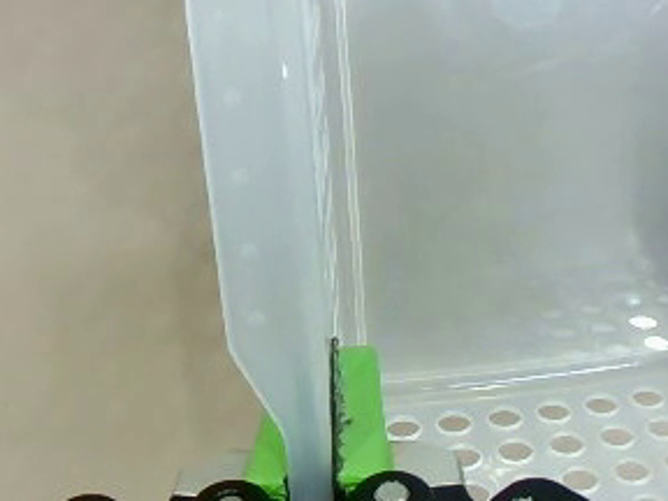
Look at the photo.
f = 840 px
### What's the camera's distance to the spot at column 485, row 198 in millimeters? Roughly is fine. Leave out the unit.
186

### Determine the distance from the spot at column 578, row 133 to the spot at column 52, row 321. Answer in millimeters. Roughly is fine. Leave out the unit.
133

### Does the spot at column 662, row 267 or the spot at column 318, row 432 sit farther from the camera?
spot at column 662, row 267

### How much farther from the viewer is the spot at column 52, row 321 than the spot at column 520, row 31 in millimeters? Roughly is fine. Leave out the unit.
30

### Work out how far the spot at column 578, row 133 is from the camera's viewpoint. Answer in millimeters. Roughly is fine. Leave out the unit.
181

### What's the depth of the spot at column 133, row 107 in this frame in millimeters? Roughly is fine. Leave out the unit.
179

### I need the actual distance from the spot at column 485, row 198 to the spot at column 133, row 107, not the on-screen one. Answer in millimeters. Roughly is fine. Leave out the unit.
81

